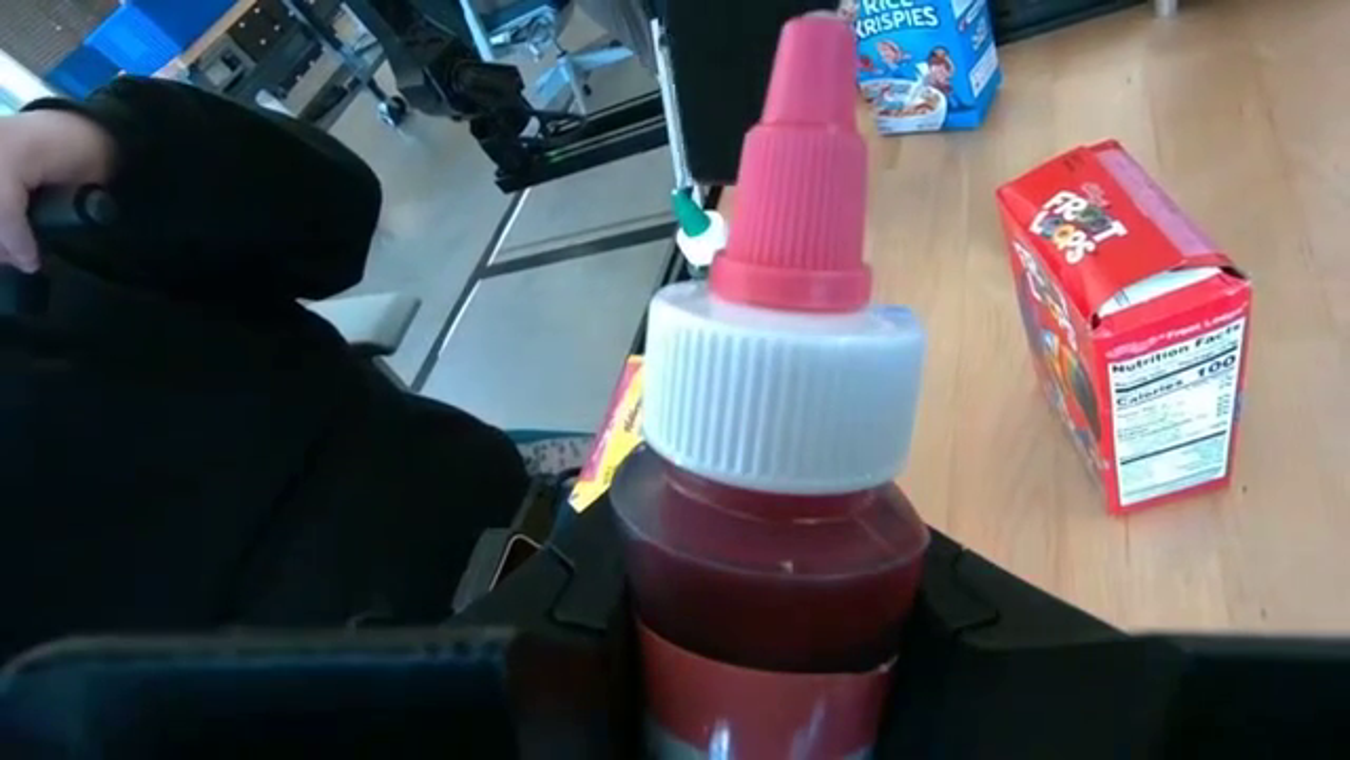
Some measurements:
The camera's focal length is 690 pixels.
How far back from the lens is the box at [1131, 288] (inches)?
7.3

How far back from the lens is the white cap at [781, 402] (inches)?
2.2

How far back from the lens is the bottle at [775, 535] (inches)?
2.3

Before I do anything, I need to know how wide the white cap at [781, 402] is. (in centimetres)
1.5

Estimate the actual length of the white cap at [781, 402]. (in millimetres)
24

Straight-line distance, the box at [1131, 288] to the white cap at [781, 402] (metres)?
0.177

